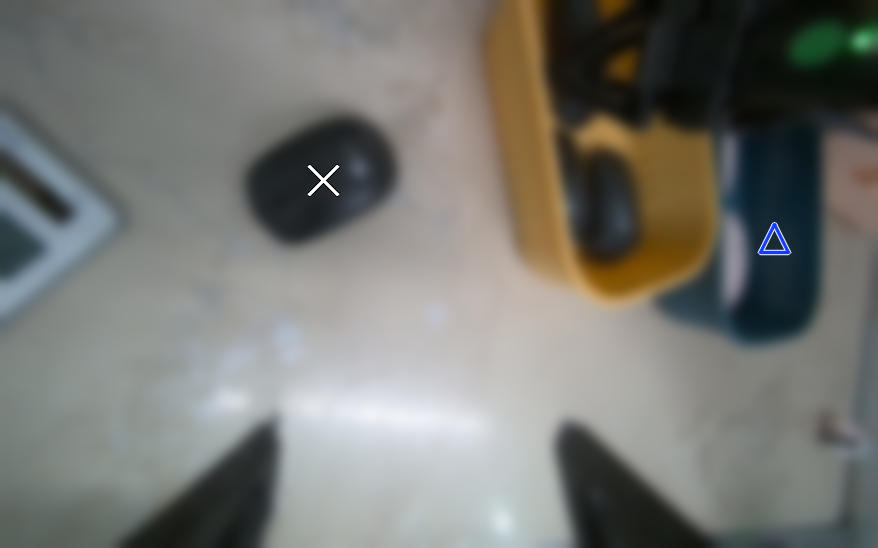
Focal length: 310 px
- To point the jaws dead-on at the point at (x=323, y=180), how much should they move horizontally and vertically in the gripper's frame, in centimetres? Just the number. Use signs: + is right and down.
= (-6.2, -4.8)
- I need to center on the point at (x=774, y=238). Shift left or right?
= right
